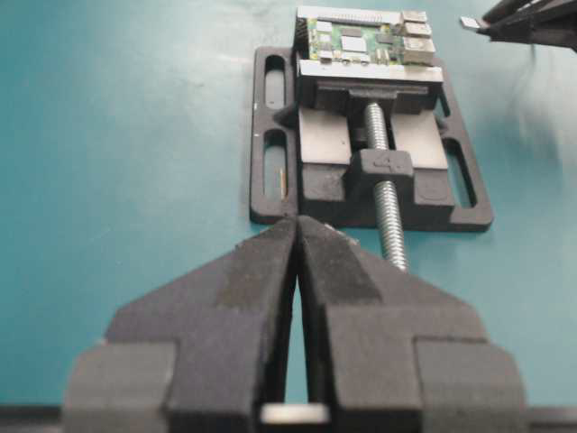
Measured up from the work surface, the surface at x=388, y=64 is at 2.2 inches.
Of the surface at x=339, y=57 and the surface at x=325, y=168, the surface at x=339, y=57 is higher.
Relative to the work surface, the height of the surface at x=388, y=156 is 2.4 inches.
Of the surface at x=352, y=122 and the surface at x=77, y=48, the surface at x=77, y=48 is lower.
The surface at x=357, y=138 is 0.7 inches above the work surface.
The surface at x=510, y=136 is 0.0 inches above the work surface.
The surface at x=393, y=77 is 2.3 inches above the work surface.
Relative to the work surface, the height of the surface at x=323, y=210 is 0.8 inches.
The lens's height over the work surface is 11.6 inches.
